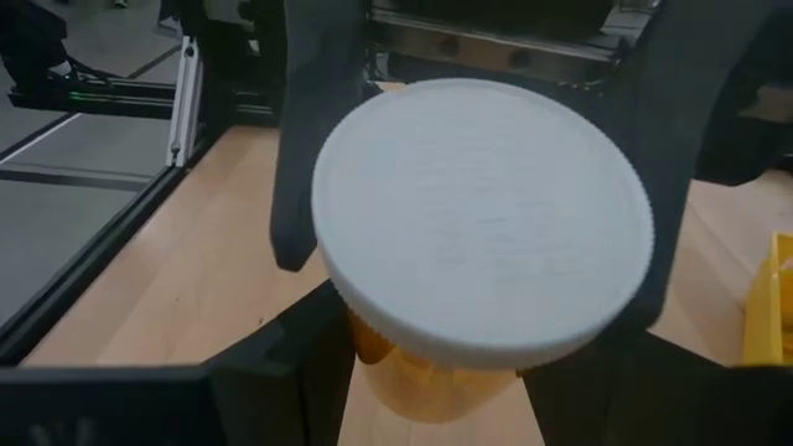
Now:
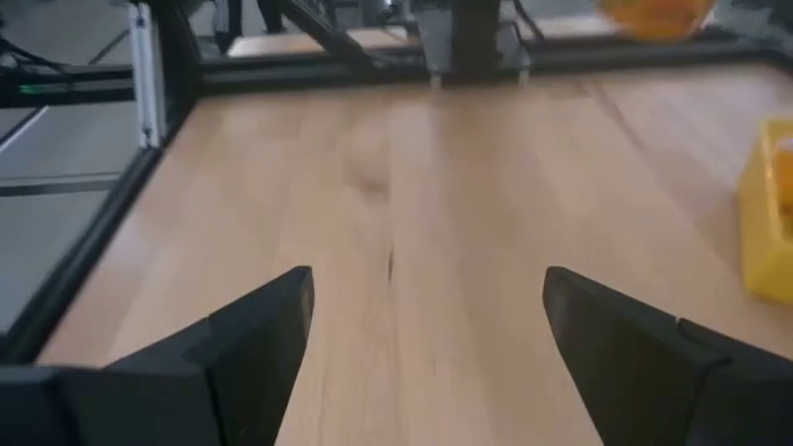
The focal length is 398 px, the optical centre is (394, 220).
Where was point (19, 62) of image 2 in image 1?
[73, 69]
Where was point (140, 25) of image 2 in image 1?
[188, 53]
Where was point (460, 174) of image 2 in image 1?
hidden
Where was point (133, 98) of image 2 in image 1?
[168, 118]
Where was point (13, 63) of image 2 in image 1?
[69, 69]
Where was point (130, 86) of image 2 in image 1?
[167, 106]
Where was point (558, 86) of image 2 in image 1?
hidden
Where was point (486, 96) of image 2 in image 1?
hidden
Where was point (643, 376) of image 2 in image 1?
on the gripper
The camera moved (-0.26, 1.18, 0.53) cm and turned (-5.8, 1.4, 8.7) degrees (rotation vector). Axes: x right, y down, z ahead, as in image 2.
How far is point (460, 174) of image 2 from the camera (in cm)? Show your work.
In image 1: hidden, so can't triangulate
Depth ≈ 36.7 cm
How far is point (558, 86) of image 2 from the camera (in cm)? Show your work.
In image 1: hidden, so can't triangulate
Depth ≈ 47.8 cm
